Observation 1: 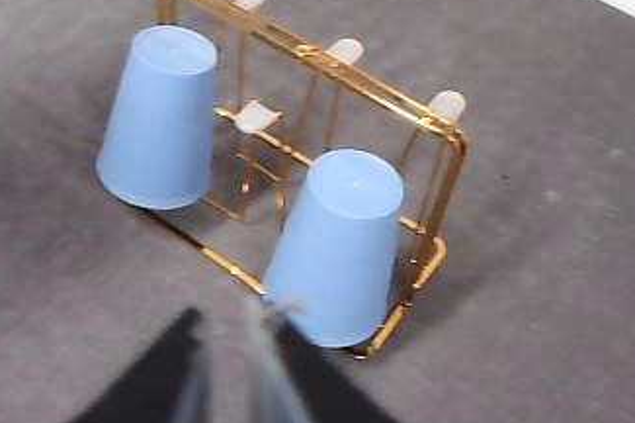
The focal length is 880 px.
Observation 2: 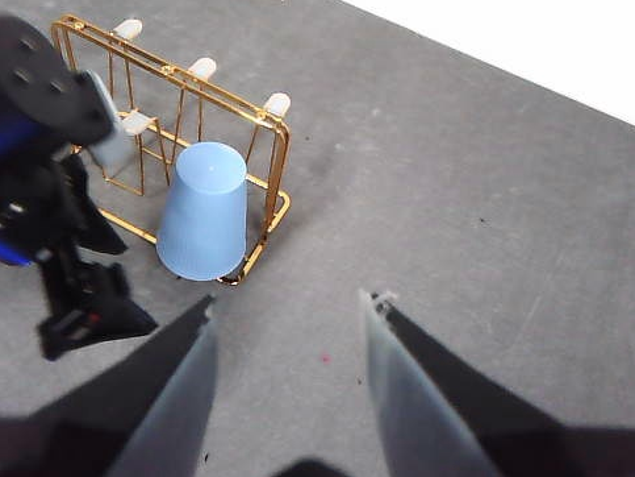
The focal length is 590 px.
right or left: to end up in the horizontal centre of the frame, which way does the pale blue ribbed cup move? Right.
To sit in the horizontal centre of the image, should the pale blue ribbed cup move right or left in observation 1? Right.
